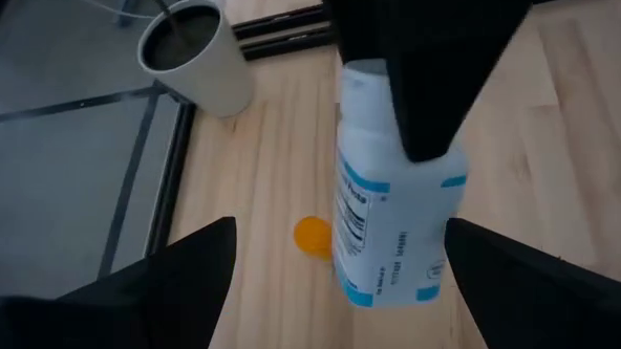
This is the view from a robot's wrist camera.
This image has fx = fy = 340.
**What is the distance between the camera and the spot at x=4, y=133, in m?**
2.335 meters, roughly.

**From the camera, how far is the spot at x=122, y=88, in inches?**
The spot at x=122, y=88 sits about 84.2 inches away.

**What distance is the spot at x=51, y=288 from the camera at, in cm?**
The camera is 164.3 centimeters from the spot at x=51, y=288.

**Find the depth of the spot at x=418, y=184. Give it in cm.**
I'd say 10.4 centimeters.

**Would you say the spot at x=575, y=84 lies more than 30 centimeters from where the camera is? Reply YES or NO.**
YES.

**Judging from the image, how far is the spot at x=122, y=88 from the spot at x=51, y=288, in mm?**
It comes to 1201 millimeters.

